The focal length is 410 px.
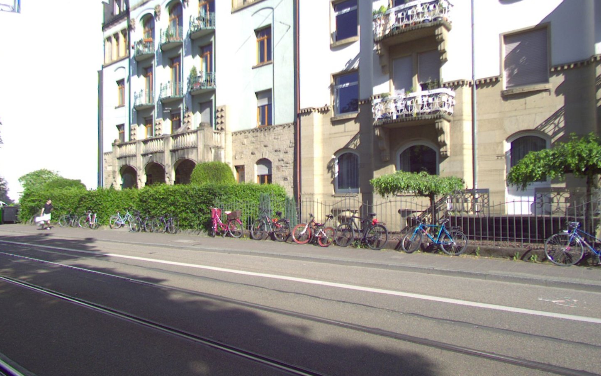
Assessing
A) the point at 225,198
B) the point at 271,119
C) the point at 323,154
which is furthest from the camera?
the point at 271,119

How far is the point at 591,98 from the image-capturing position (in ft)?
46.3

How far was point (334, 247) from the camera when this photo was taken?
12.5 meters

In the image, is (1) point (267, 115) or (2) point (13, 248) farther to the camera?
(1) point (267, 115)

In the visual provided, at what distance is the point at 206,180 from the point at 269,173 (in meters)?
5.18

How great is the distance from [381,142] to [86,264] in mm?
12045

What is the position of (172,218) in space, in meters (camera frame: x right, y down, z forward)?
(-5.51, 1.28, 17.51)

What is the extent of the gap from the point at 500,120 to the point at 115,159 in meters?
23.6

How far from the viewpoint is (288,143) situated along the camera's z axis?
21.5 metres

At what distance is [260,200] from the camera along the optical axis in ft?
53.6

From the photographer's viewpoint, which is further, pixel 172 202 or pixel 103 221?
pixel 103 221

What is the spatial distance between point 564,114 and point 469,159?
10.7ft

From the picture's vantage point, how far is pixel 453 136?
1630cm

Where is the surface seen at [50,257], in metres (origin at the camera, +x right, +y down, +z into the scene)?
(-6.97, 1.88, 11.14)

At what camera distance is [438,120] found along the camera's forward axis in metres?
15.8

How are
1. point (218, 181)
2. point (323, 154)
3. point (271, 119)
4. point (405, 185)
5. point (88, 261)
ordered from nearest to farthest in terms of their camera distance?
point (88, 261) < point (405, 185) < point (218, 181) < point (323, 154) < point (271, 119)

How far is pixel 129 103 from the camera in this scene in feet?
100

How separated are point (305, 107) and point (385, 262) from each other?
12.6 meters

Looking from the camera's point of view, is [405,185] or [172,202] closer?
[405,185]

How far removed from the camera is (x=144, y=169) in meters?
26.0

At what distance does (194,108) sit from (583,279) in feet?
72.3

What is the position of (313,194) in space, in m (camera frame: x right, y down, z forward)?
(0.61, 0.29, 20.25)

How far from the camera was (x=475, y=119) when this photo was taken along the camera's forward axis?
53.3 ft
